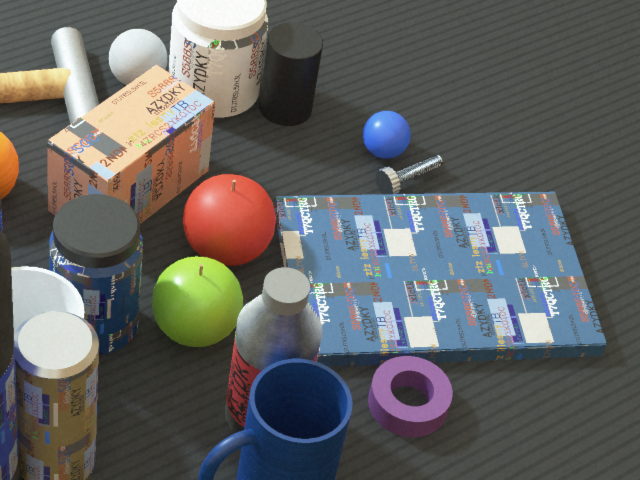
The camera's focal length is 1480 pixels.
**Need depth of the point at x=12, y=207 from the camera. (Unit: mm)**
1161 millimetres

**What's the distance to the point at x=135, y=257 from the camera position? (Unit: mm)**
1019 millimetres

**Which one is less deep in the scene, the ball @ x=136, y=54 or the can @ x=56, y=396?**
The can

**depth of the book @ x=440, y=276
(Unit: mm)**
1149 millimetres

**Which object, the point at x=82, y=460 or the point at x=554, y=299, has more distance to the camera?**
The point at x=554, y=299

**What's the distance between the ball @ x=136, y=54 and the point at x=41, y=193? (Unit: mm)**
148 millimetres

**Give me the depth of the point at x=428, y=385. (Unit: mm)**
1079 millimetres

